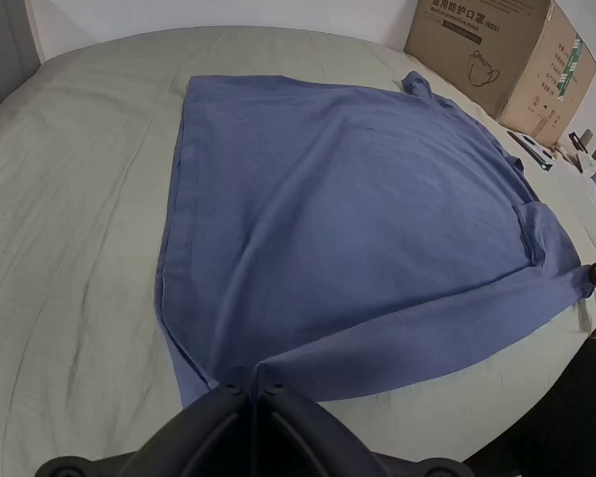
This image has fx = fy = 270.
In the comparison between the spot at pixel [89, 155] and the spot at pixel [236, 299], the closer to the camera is the spot at pixel [236, 299].
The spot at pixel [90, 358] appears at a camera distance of 5.3 inches.
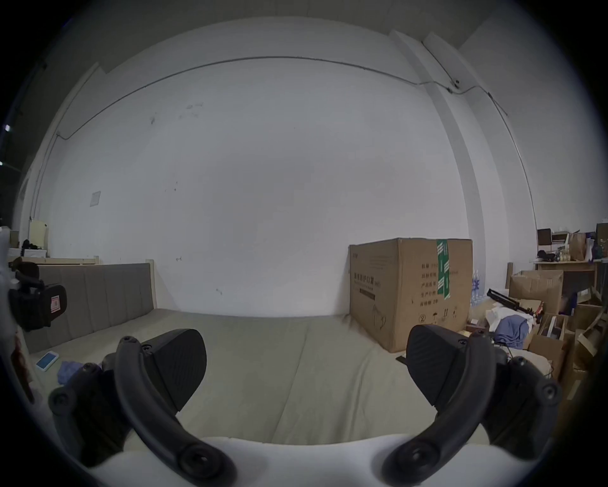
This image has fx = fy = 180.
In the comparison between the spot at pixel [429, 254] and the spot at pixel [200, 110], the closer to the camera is the spot at pixel [429, 254].
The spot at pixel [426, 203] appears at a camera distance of 53.0 inches.
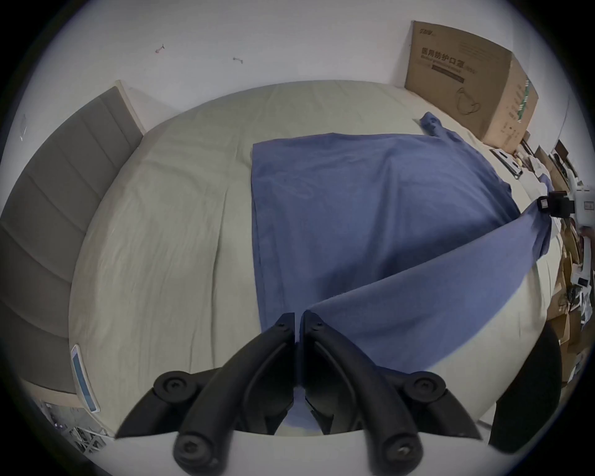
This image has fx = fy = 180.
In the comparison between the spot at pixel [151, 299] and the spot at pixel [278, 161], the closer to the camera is the spot at pixel [151, 299].
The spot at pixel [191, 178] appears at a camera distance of 11.5 inches.
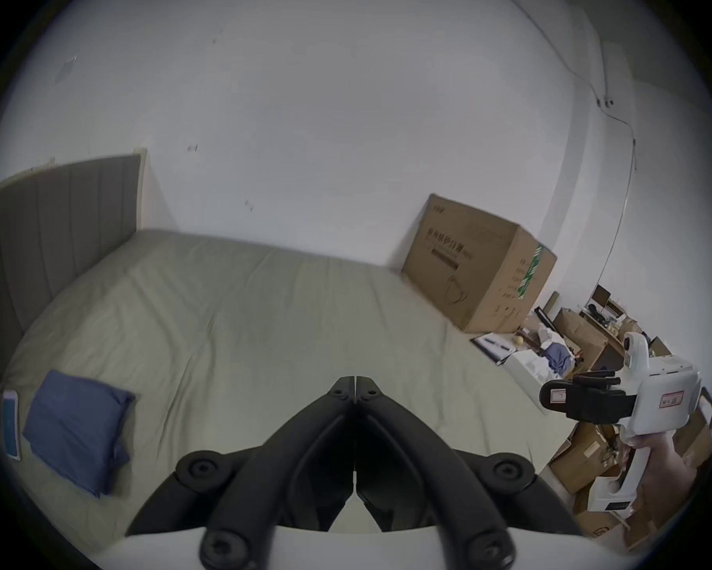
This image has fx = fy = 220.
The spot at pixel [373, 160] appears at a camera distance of 39.0 inches.
